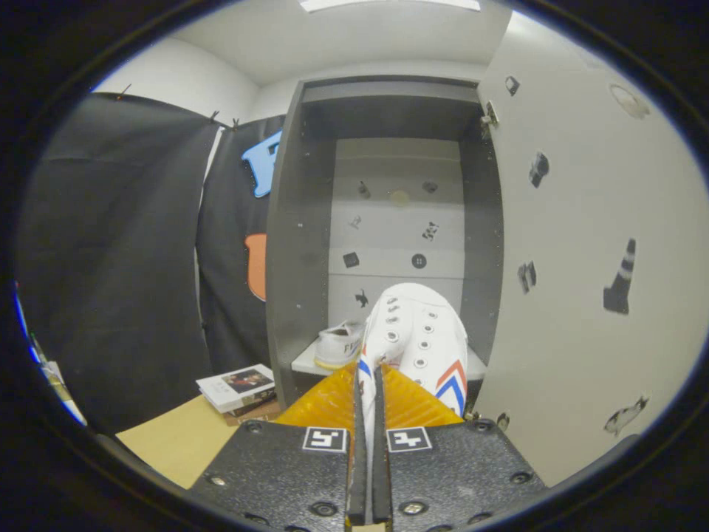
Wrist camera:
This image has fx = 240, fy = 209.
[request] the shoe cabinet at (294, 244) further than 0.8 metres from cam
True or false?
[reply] false
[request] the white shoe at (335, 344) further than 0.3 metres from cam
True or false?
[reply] true
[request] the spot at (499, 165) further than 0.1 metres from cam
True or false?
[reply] true
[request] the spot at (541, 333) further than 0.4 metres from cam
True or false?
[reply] false
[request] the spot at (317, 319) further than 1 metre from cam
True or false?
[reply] false
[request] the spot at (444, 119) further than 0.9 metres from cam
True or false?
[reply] false
